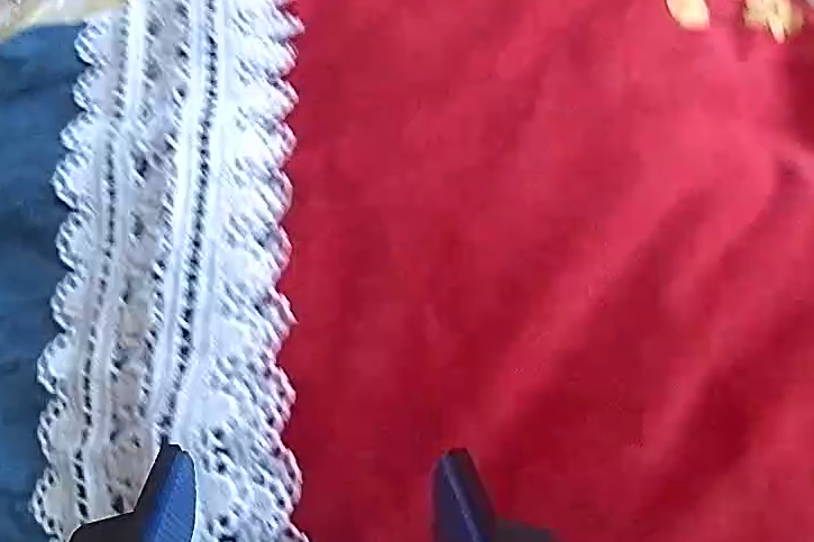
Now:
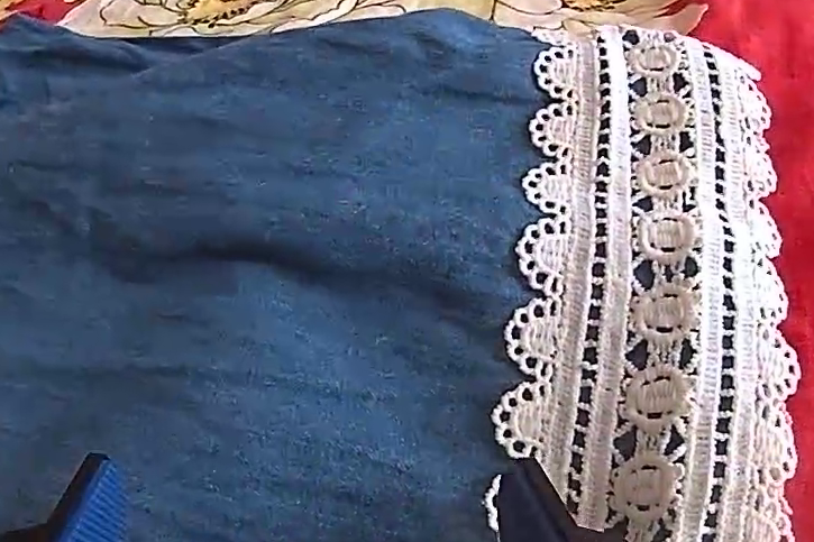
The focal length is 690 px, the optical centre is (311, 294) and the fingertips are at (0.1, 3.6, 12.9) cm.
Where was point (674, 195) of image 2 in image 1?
[167, 100]
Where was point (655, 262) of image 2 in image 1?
[147, 155]
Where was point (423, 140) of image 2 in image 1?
[6, 132]
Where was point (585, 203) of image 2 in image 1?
[104, 132]
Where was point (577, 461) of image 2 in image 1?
[97, 316]
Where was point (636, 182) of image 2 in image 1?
[145, 101]
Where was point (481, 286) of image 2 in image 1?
[39, 219]
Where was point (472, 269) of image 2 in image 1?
[31, 210]
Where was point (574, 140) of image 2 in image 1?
[102, 89]
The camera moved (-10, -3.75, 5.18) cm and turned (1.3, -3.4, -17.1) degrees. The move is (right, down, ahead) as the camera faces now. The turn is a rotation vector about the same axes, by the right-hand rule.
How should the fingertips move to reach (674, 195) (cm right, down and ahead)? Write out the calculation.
Match in image 1: (167, 100)
Lens distortion: too large to triangulate
Depth by eye ≈ 15.0 cm
Right of the camera ≈ 8.8 cm
Down from the camera ≈ -2.4 cm
From the fingertips = (right, down, depth) - fingertips = (8.8, -2.4, 15.0) - (0.1, 3.6, 12.9) = (8.7, -6.0, 2.1) cm
Between the fingers? no
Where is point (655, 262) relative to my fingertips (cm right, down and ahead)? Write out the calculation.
Match in image 1: (147, 155)
Lens distortion: too large to triangulate
Depth by eye ≈ 14.5 cm
Right of the camera ≈ 7.9 cm
Down from the camera ≈ -0.8 cm
From the fingertips = (right, down, depth) - fingertips = (7.9, -0.8, 14.5) - (0.1, 3.6, 12.9) = (7.8, -4.4, 1.6) cm
Between the fingers? no
